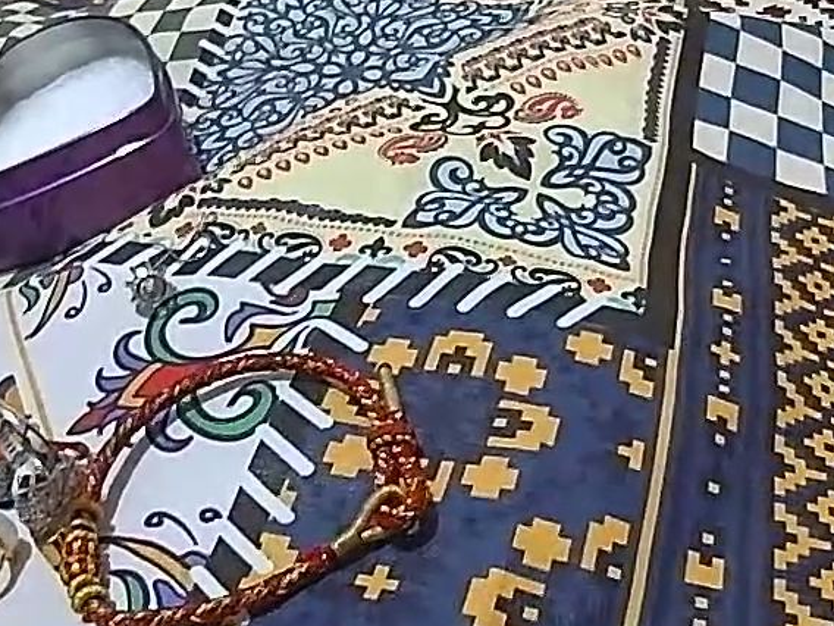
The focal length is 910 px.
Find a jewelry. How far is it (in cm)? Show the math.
Location: (397, 507)
Endpoints: (59, 573), (398, 405)
Size in the image = sqrt((398 - 59)^2 + (573 - 405)^2) = 378 px
Real size: about 6.7 cm
Depth = focal length * real size / size in the image = 910 * 6.7 / 378 = 16.1 cm
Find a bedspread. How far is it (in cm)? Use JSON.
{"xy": [690, 124], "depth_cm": 23.0}
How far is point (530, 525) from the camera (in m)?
0.144
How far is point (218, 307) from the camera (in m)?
0.192
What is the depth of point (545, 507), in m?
0.147
